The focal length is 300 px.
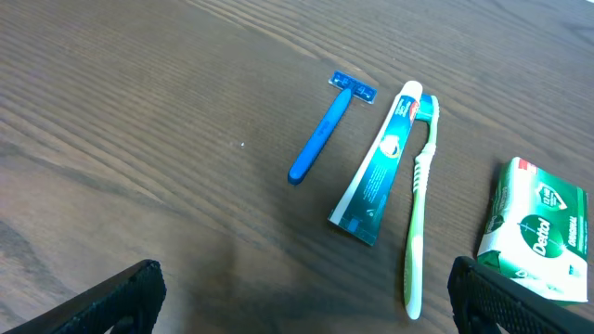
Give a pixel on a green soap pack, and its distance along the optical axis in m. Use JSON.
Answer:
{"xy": [537, 227], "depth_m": 0.188}

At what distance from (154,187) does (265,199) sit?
0.072 meters

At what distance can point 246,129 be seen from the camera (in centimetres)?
22.8

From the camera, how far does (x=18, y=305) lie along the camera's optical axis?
152 millimetres

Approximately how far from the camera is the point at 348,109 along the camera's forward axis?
0.255 m

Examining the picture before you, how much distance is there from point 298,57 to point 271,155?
111 mm

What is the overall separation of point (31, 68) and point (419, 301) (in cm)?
31.9

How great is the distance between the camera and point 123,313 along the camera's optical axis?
7.4cm

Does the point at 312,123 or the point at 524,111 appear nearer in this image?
the point at 312,123

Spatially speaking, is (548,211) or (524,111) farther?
(524,111)

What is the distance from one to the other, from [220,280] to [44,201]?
0.384 ft

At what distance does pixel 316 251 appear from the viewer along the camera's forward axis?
190mm

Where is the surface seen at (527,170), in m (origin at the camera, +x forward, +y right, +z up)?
(0.215, 0.165, -0.002)

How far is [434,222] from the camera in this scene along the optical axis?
213 mm

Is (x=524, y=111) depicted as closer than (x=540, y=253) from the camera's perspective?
No

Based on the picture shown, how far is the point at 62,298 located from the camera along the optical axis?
15.6 cm

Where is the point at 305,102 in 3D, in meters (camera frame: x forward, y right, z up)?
(0.251, 0.006, 0.054)

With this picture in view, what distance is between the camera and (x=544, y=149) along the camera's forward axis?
267 millimetres
